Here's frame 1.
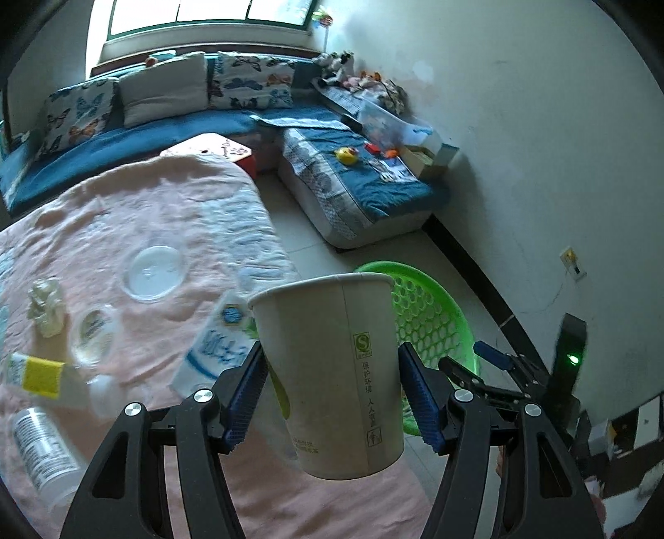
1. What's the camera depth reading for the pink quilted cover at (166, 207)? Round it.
12 inches.
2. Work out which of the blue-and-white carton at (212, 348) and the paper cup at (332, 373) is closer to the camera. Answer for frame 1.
The paper cup.
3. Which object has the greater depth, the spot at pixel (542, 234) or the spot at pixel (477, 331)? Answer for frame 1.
The spot at pixel (477, 331).
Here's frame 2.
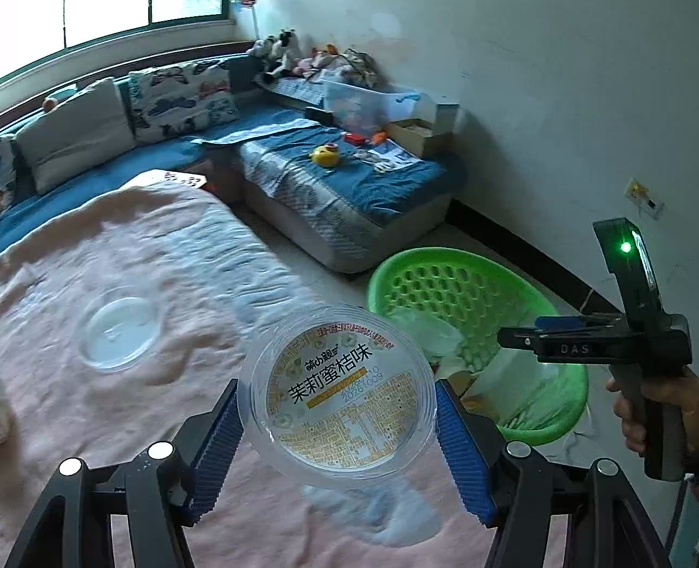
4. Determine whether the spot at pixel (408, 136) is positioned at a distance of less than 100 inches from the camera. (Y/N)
Y.
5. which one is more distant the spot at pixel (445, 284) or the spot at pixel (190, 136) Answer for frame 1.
The spot at pixel (445, 284).
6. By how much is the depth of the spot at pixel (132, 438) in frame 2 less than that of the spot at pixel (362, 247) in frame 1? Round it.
46 inches.
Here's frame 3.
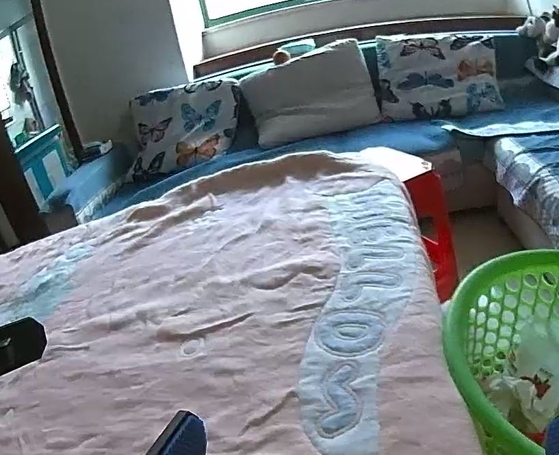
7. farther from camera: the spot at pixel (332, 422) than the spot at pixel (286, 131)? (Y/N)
N.
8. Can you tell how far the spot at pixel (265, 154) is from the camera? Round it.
72 inches.
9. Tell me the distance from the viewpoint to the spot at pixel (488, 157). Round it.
57 inches.
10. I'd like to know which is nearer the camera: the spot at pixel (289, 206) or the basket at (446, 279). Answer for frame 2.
The basket at (446, 279).
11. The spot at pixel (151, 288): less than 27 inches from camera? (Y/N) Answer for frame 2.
Y.
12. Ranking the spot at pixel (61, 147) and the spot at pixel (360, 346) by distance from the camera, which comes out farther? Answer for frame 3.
The spot at pixel (61, 147).
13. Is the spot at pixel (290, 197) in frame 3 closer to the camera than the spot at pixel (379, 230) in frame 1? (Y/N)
Y.
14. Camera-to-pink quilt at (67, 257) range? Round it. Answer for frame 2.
11 inches.
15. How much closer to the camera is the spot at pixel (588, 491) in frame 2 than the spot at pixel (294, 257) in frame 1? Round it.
44 inches.
